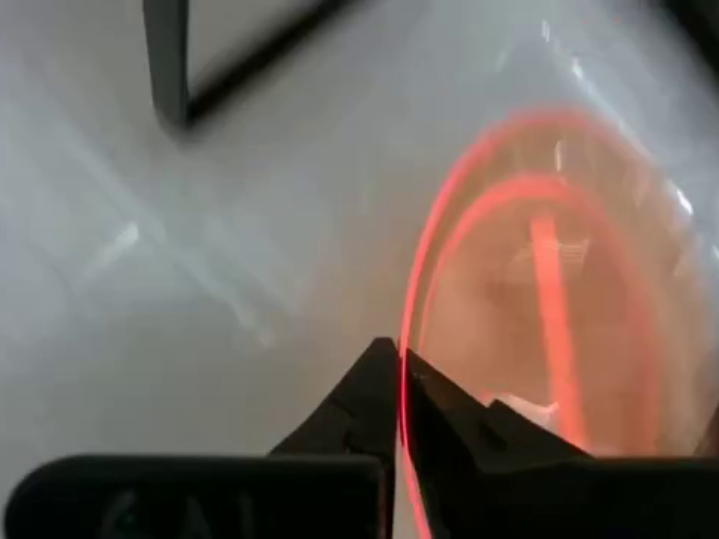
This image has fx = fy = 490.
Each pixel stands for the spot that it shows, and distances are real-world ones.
The distance of point 393,96 from point 48,163 is about 10.2 cm.
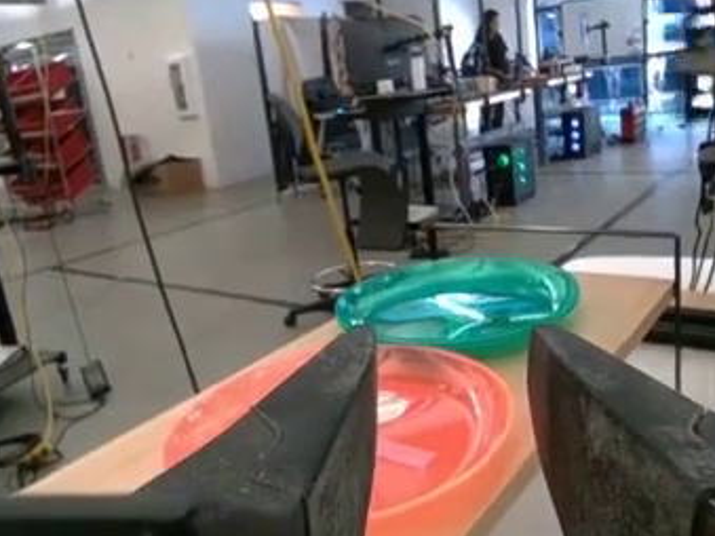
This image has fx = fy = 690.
The distance of point 256,127 from point 378,165 is about 336.7 cm.
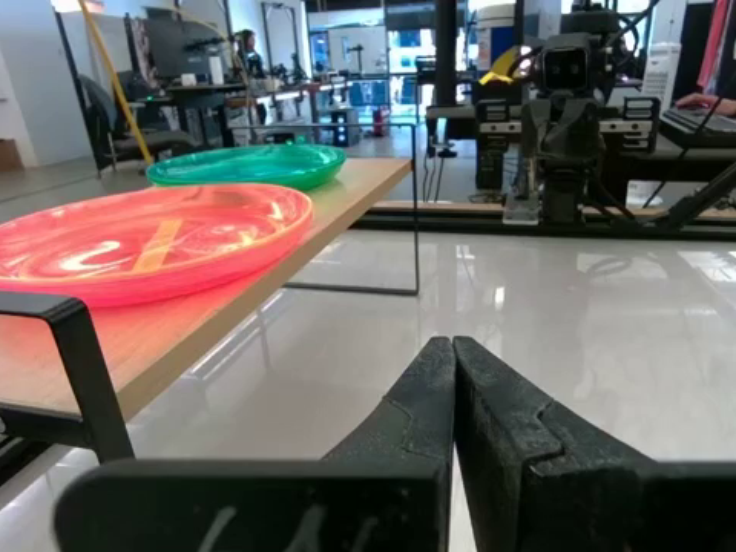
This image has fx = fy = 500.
The distance of point 6,106 from point 307,278 is about 588.3 cm.
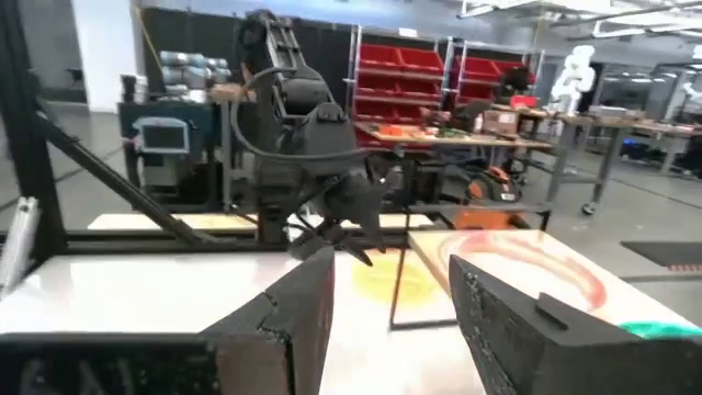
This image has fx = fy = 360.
The distance of point 471,29 from point 301,108 is about 521.7 cm.
